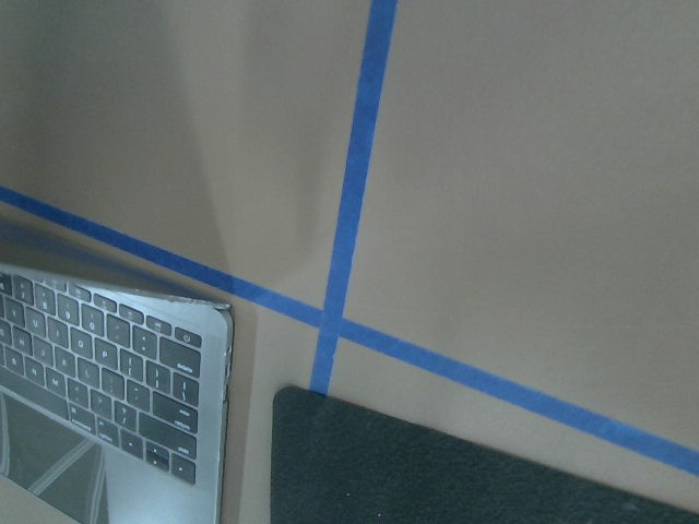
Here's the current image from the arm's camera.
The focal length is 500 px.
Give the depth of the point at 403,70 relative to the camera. Maybe 0.186 m.
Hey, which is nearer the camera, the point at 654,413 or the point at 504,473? That's the point at 654,413.
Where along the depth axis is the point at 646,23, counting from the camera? About 0.153 m.
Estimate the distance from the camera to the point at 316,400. 0.247 m.
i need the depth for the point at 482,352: I'd estimate 0.206 m.
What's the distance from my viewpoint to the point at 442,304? I'd say 0.207 m.
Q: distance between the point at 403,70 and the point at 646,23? It's about 0.078 m.
